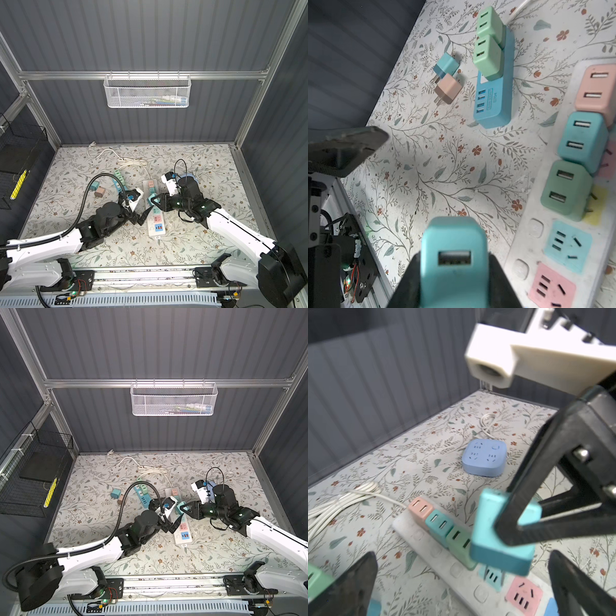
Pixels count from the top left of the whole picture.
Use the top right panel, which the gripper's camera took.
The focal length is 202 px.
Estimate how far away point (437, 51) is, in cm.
50.5
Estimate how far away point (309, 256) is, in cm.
14.0
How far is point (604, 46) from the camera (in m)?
0.250
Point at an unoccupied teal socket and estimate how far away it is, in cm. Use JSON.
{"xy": [567, 245], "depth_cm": 18.7}
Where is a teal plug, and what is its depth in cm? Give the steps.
Position in the image: (454, 255)
Endpoints: (420, 275), (489, 275)
Span in the image = 489 - 420 = 69 px
True span: about 2.5 cm
Depth = focal length * true span / span in the image = 202 * 2.5 / 69 = 7.3 cm
